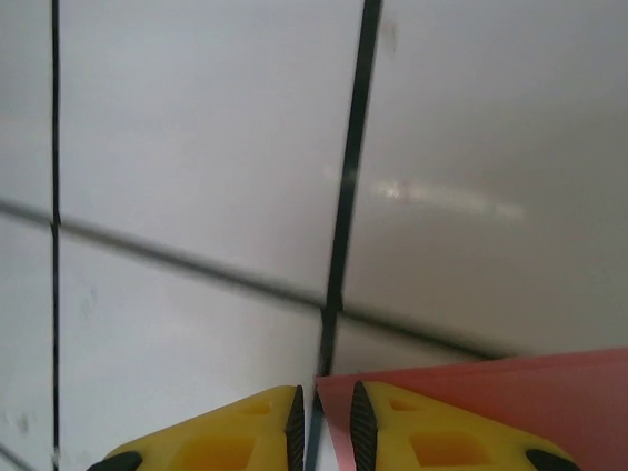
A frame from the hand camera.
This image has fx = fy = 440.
Input: For this image, determine the depth of the spot at [430, 117]. Measure in inches. A rough figure will do. Write numbers in words.
Output: Three inches
Input: Given 3 inches, is the spot at [27, 311] nearer the camera than that?
Output: No
Input: Please tell me the depth of the spot at [299, 288] as seen from the camera. Measure in inches. A rough figure will do. Write numbers in words.
Output: Four inches
